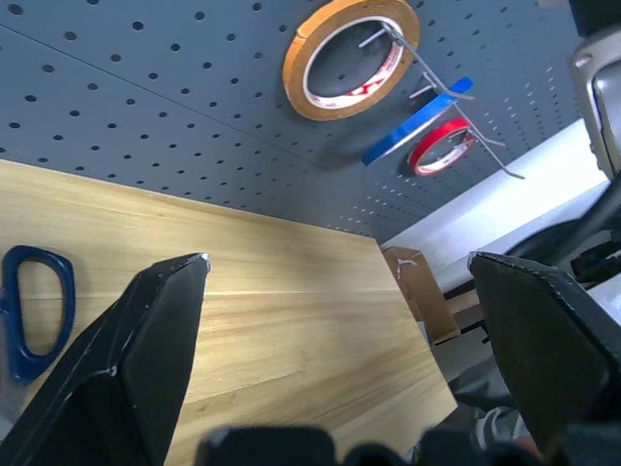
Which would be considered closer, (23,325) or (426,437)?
(426,437)

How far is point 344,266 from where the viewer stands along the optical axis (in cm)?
51.8

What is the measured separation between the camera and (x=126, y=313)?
0.070m

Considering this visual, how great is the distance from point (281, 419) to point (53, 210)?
0.231m

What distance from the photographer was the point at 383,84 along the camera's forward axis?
1.134ft

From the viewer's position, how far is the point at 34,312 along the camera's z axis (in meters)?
0.227

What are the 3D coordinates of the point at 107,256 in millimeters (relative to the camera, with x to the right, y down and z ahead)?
(-145, 17, 279)

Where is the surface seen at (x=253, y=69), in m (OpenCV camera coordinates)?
(-0.042, -0.122, 0.293)

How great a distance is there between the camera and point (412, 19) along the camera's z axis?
29.3 cm

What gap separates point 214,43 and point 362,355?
34.8cm

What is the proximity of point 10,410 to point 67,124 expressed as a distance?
183mm

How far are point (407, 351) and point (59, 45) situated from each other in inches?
19.43

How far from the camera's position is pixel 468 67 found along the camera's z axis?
1.277ft

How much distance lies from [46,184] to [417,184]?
0.472m

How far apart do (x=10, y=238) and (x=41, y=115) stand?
8.3cm

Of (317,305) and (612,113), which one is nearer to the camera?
(612,113)

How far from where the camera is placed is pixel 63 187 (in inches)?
10.85

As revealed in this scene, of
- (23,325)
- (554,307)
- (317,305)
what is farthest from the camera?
(317,305)

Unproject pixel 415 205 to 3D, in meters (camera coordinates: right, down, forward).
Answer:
(0.177, -0.045, 0.670)

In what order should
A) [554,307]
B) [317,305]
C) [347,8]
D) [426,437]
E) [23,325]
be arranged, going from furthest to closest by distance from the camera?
[317,305], [347,8], [23,325], [554,307], [426,437]

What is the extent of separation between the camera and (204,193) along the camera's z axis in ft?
1.324

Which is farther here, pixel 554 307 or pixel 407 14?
pixel 407 14

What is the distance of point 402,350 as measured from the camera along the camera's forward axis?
1.721ft
